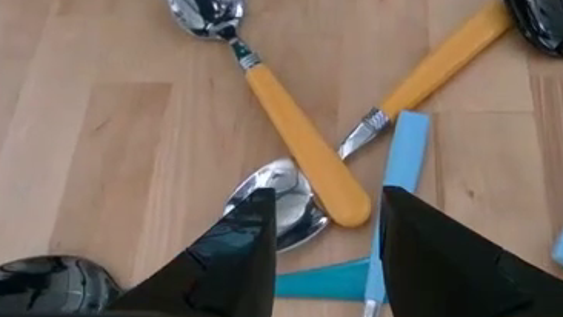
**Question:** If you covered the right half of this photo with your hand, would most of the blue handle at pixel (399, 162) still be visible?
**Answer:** No.

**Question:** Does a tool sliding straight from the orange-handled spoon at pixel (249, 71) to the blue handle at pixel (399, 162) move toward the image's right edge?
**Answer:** Yes.

